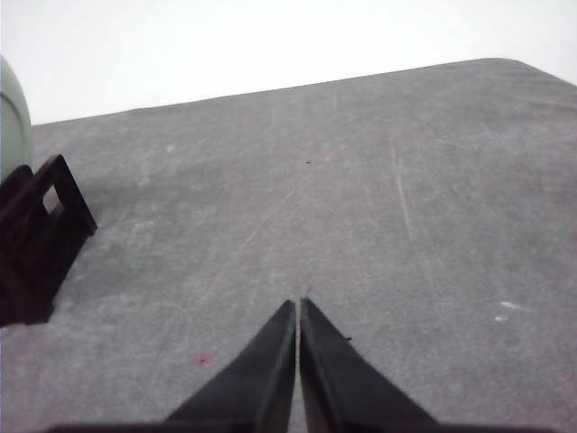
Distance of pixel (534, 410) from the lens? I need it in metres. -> 0.202 m
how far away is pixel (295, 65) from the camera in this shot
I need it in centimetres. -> 67.8 cm
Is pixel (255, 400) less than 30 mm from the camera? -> No
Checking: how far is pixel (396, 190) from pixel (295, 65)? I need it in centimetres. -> 38.3 cm
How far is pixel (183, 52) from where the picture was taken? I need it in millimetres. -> 650 mm
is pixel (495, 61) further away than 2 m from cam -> No
